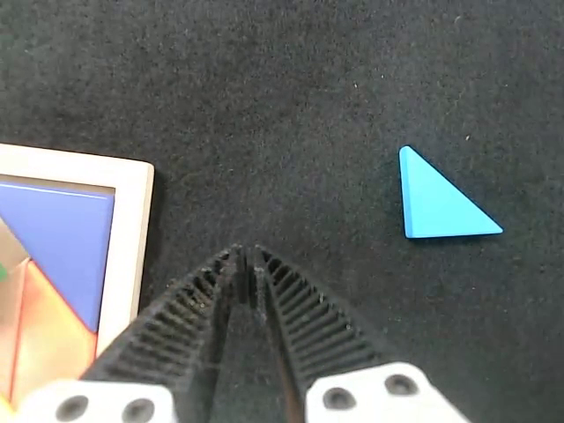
From where the picture was taken, the spot at (219,152) is about 6 inches away.
Between the spot at (117,383) and the spot at (538,179), the one closer to the camera is the spot at (117,383).
The depth of the spot at (282,85) is 6 inches.
The spot at (363,204) appears at a camera distance of 6 inches.
The straight-line distance between the spot at (363,204) and the spot at (117,383) is 4 inches.
